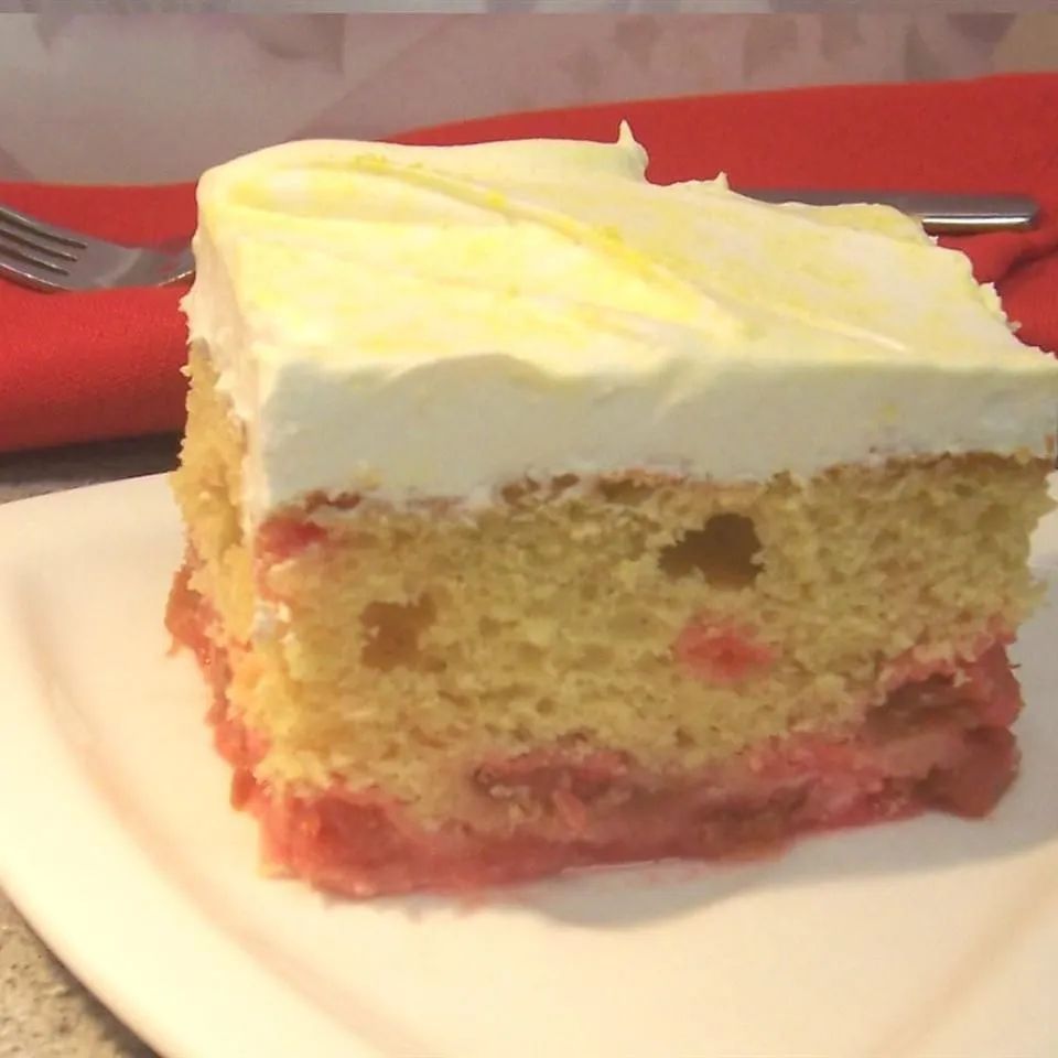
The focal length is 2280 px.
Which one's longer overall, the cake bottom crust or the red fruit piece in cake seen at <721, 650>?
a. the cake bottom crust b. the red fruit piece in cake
a. the cake bottom crust
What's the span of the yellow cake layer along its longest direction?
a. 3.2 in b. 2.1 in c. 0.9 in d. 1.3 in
a. 3.2 in
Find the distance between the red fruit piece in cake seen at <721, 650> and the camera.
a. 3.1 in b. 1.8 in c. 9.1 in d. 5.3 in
c. 9.1 in
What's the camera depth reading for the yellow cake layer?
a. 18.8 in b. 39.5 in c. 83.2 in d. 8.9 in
d. 8.9 in
